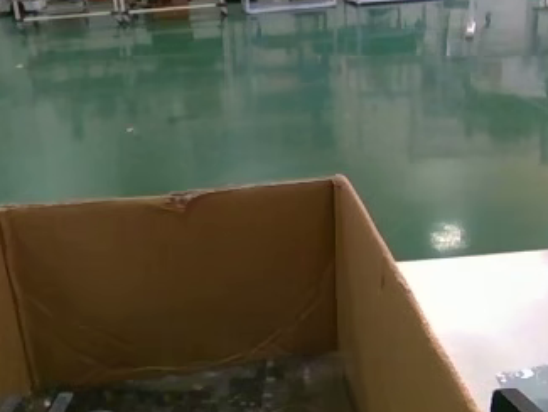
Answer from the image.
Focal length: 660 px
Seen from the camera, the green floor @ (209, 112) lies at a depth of 3.81 m.
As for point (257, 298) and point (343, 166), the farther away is point (343, 166).
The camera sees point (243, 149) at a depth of 3.32 m.
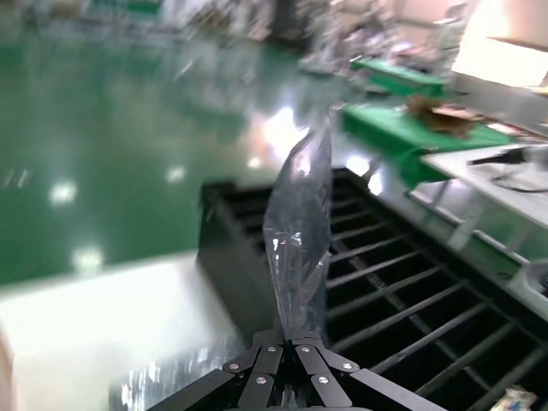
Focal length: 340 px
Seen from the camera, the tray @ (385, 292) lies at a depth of 0.45 m.
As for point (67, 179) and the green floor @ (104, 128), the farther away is the green floor @ (104, 128).
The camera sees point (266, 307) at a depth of 0.40 m.
